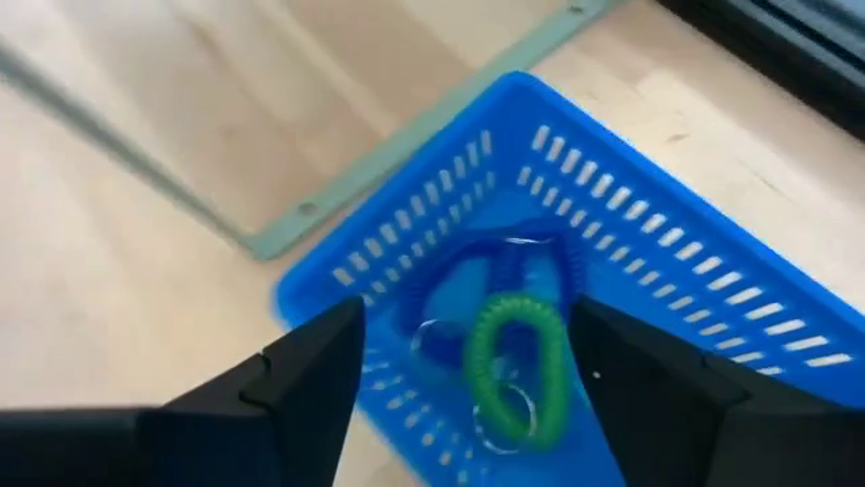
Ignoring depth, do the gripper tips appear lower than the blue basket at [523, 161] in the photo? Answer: yes
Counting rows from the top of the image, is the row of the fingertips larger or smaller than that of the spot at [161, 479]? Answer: smaller
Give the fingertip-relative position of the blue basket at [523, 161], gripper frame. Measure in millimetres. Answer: 27mm to the right, 24mm up, 81mm forward
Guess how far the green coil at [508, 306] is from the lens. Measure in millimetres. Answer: ~152mm
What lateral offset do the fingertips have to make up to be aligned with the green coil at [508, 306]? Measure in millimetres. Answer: 16mm to the right
